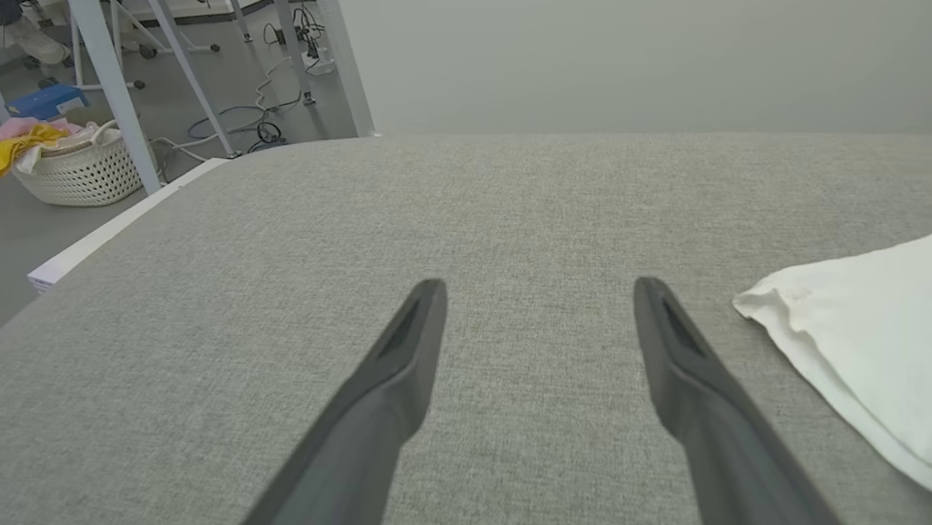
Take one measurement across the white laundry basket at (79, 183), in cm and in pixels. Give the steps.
Real size: about 13.1 cm
Edges: (65, 150), (89, 205)
Size in pixels = sqrt((89 - 65)^2 + (205 - 150)^2) = 60 px
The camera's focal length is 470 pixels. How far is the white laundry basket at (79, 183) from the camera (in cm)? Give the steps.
Depth = focal length * real size / size in pixels = 470 * 13.1 / 60 = 102.6 cm
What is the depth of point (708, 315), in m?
0.195
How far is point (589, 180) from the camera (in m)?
0.290
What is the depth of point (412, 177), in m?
0.319
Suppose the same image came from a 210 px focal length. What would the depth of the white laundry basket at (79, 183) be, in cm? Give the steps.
Depth = focal length * real size / size in pixels = 210 * 13.1 / 60 = 45.9 cm
